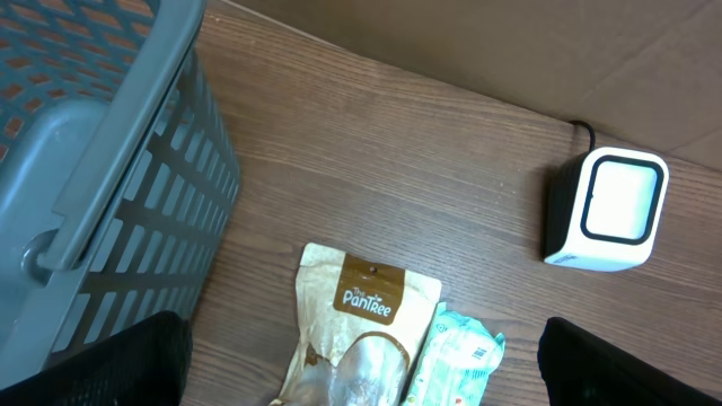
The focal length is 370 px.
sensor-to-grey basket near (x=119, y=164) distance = 5.8 inches
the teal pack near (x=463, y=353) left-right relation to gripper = Right
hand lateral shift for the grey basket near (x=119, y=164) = Left: 3.9 inches
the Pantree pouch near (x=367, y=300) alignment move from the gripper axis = Right: 0.2 inches, then down: 7.0 inches
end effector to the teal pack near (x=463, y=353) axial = 7.8 inches
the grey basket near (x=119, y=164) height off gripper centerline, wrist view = Up: 0.9 inches
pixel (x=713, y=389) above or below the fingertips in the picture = Below
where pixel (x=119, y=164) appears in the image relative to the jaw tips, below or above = Above
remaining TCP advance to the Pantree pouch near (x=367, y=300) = 8.6 inches
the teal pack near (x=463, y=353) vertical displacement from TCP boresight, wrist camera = Down: 9.0 inches
